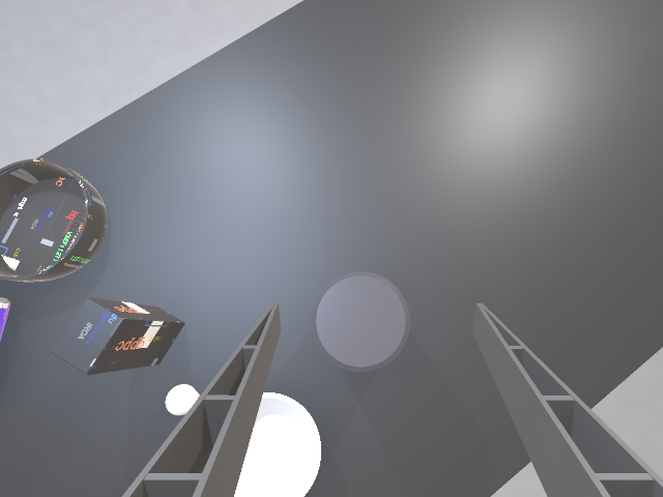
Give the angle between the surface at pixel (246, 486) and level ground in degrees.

60

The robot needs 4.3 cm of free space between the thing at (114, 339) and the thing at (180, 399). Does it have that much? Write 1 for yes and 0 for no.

0

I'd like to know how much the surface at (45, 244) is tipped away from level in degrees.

0

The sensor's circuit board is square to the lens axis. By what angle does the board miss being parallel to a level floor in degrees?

14

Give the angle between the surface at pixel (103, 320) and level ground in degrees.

0

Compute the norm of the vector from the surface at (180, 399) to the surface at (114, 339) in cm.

9.3

